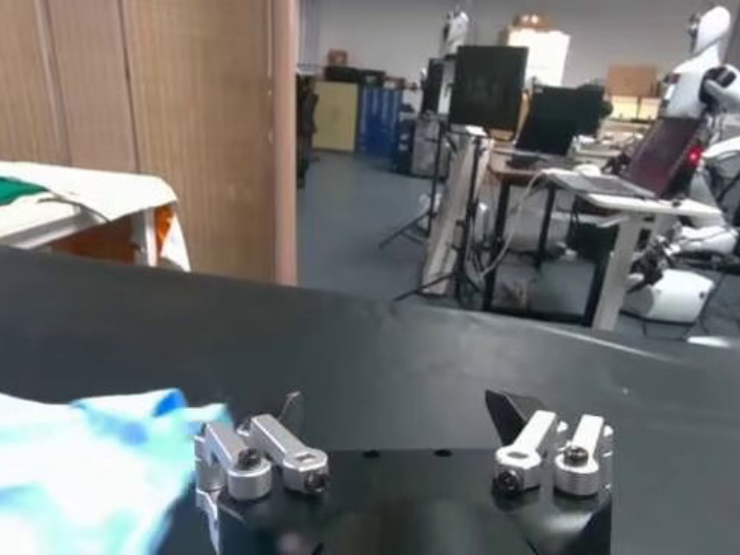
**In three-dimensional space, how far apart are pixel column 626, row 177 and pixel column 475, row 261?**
Around 2.7 feet, point to point.

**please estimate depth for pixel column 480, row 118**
Its depth is about 6.8 feet.

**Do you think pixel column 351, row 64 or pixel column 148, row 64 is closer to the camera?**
The closer one is pixel column 148, row 64.

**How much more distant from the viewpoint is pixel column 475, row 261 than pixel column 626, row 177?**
Approximately 2.2 feet.

